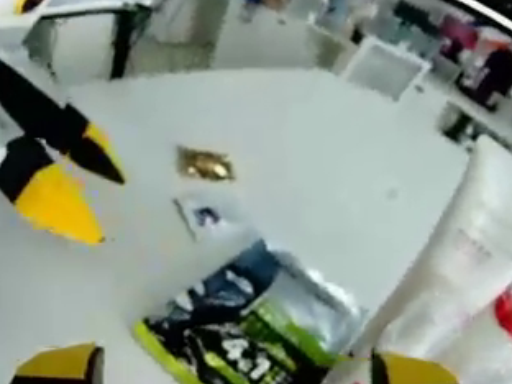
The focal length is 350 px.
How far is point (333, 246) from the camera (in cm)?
34.3
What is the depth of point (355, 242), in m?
0.359
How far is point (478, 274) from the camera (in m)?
0.137
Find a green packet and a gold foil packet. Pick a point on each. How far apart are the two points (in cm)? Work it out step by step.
Green packet: pixel (251, 337), depth ≈ 23.0 cm
Gold foil packet: pixel (201, 164), depth ≈ 39.2 cm
Difference in the image plane ≈ 14.3 cm
Depth difference = 39.2 - 23.0 = 16.2 cm
Straight-line distance = sqrt(difference in the image plane^2 + depth difference^2) = sqrt(14.3^2 + 16.2^2) = 21.6 cm
